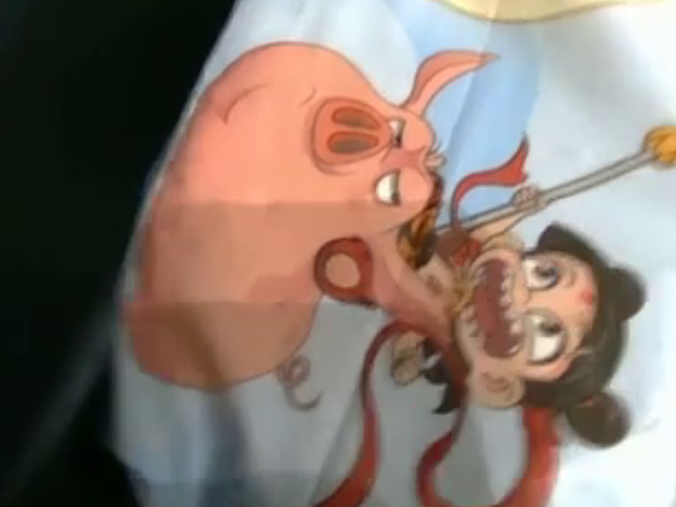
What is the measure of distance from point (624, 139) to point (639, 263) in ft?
0.053

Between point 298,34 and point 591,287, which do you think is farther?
point 298,34

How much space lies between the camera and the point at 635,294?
0.082 m

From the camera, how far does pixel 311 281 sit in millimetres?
90

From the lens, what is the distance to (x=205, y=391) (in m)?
0.089

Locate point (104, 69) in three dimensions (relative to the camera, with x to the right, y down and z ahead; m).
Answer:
(-0.080, -0.063, 0.253)

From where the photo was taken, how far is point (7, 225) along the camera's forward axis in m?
0.235

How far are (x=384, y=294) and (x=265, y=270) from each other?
0.015m

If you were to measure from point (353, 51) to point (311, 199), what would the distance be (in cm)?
2.3

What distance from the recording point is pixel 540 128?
92mm

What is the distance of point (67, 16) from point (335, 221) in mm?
208

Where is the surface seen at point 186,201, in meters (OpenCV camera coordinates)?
(-0.020, -0.007, 0.098)

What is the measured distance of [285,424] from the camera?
0.285 ft

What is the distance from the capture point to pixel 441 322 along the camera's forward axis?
0.086 m

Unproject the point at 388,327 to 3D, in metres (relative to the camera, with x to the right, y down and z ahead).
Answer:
(0.006, 0.009, 0.088)

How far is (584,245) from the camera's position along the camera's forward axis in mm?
85

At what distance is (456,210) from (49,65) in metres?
0.208

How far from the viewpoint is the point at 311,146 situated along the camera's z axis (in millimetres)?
96
